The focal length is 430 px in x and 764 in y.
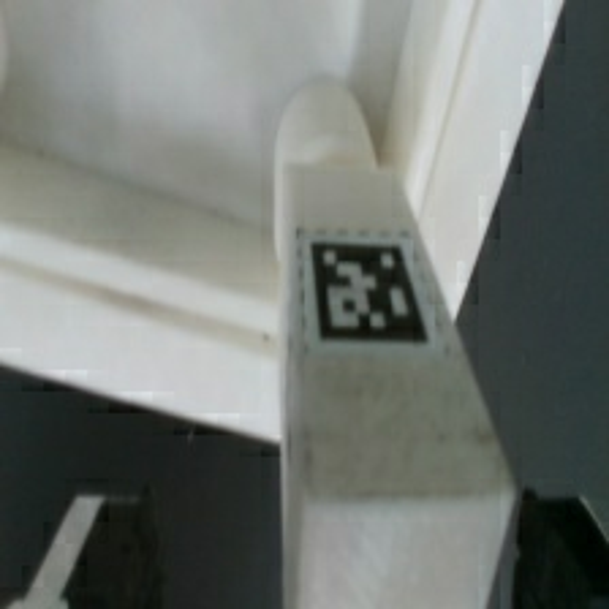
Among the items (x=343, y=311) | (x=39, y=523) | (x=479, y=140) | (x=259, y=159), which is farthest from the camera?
(x=39, y=523)

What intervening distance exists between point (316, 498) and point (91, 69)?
0.118 meters

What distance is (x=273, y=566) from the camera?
22.4 cm

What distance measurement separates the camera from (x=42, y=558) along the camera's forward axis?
0.686 feet

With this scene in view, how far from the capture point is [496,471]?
0.221 feet

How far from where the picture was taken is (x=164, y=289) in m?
0.137

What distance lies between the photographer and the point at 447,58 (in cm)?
11.6

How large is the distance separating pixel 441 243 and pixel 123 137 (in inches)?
4.21

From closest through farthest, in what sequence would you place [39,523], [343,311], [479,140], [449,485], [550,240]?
[449,485], [343,311], [479,140], [550,240], [39,523]

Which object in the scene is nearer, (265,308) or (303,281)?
(303,281)

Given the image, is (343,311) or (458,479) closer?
(458,479)

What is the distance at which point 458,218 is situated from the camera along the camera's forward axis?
13.3 centimetres

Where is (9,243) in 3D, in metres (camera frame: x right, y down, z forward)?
(-0.089, -0.009, 0.127)

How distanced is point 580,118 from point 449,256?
0.065m

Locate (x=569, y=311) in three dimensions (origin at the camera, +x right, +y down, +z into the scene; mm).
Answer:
(112, 3, 186)

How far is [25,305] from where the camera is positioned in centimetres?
13.3

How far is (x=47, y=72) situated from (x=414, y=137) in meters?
0.115

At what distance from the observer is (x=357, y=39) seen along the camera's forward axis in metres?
0.140

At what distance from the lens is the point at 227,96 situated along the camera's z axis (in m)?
0.144

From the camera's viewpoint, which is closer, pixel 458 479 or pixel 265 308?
pixel 458 479

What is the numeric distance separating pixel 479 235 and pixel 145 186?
0.113 metres

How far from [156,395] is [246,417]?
0.102 feet

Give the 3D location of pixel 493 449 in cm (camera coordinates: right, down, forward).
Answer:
(3.0, 1.4, 7.0)
